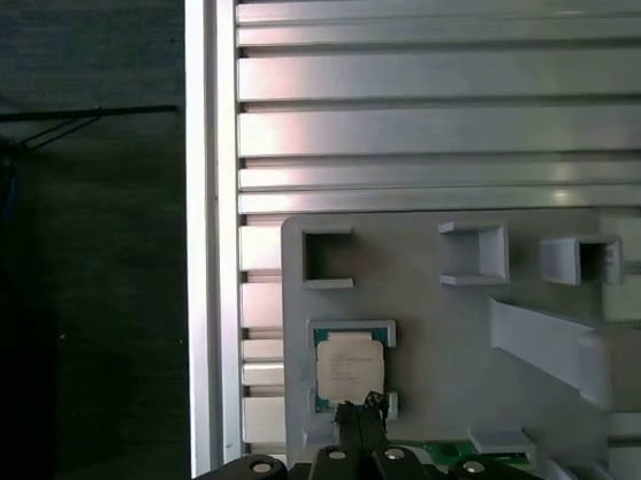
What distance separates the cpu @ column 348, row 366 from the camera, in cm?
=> It's roughly 29.3 cm from the lens.
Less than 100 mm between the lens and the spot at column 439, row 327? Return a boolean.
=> False
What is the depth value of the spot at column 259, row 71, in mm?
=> It's roughly 325 mm from the lens.
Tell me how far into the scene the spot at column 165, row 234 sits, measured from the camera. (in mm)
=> Maybe 1178 mm.
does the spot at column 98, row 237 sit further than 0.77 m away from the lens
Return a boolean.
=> True
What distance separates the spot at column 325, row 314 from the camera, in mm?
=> It's 311 mm away.
